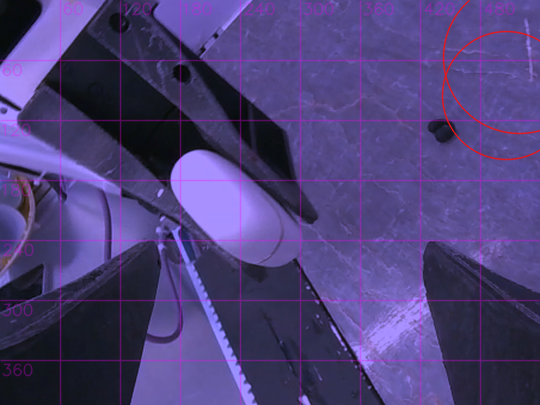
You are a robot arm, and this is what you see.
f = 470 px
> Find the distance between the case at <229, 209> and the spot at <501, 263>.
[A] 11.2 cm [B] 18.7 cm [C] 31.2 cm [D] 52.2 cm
C
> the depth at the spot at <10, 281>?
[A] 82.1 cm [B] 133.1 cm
A
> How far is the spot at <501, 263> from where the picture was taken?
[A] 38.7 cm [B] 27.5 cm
A
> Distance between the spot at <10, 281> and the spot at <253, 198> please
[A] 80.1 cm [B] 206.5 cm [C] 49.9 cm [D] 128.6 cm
A
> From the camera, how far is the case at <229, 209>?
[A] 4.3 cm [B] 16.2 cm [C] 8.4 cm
B
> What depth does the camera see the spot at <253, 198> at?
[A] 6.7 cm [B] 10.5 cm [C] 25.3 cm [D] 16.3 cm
D
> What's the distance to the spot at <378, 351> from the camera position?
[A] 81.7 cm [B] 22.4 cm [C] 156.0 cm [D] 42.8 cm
D
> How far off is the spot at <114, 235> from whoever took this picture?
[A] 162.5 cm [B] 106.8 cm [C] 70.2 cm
C
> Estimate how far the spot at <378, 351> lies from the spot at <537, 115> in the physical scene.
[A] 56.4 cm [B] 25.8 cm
B
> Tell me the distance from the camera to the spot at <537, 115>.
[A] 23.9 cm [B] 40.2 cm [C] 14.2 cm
B
